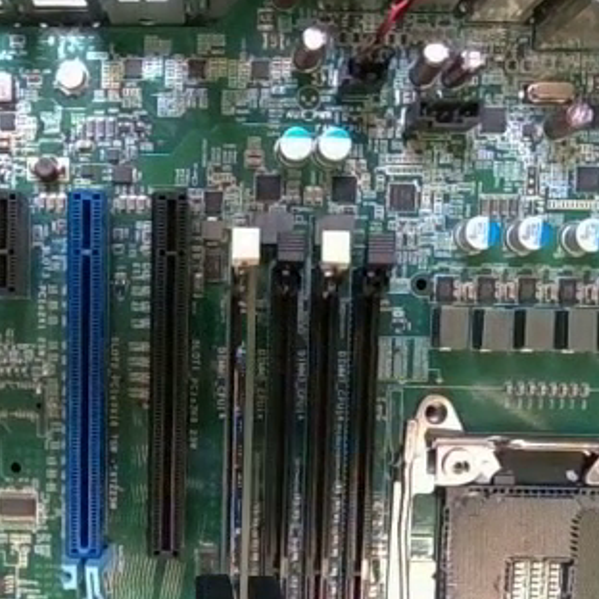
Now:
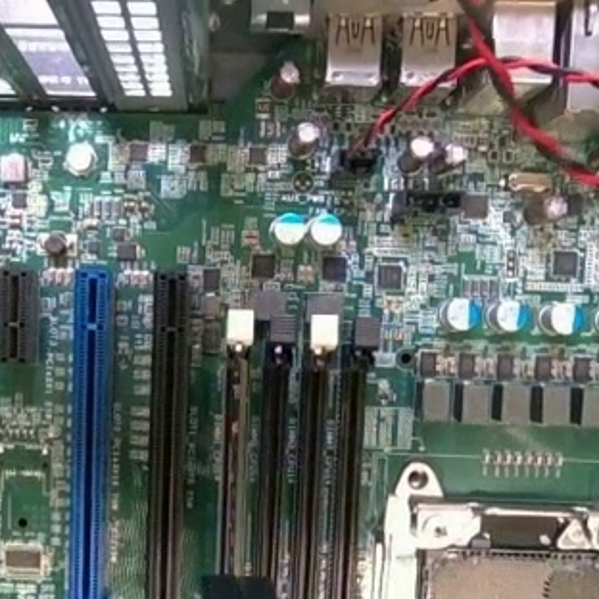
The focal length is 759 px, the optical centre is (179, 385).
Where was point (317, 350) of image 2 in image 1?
[328, 271]
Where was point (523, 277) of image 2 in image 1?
[544, 195]
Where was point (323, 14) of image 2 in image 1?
out of view
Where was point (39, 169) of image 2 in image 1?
[28, 89]
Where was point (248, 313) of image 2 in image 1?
[254, 232]
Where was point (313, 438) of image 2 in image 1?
[324, 371]
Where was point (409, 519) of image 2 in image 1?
[427, 455]
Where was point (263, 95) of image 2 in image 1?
[266, 4]
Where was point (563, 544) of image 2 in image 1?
[591, 479]
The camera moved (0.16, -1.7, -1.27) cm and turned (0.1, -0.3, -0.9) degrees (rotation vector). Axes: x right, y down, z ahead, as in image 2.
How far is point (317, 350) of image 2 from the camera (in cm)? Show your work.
Match in image 1: (328, 271)
Lens distortion: small
Corrected for the turn = (328, 271) rotated by (-0.1, 0.3, 0.9) degrees = (334, 275)
Parallax in y = 275 − 350 = -75 px
Pixels from centre = 275 − 385 = -110 px
Depth = (focal length × move down − pixels from centre × move ahead) / parallax = (759 × (-1.7) − (-110) × (-1.27)) / (-75) = (-1290.3 − 139.7) / (-75) = -1430 / (-75) = 19.1 cm
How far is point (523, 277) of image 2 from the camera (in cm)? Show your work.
Match in image 1: (544, 195)
Lens distortion: small
Corrected for the turn = (544, 195) rotated by (-0.1, 0.3, 0.9) degrees = (552, 202)
Parallax in y = 202 − 277 = -75 px
Pixels from centre = 202 − 385 = -183 px
Depth = (focal length × move down − pixels from centre × move ahead) / parallax = (759 × (-1.7) − (-183) × (-1.27)) / (-75) = (-1290.3 − 232.41) / (-75) = -1522.71 / (-75) = 20.3 cm
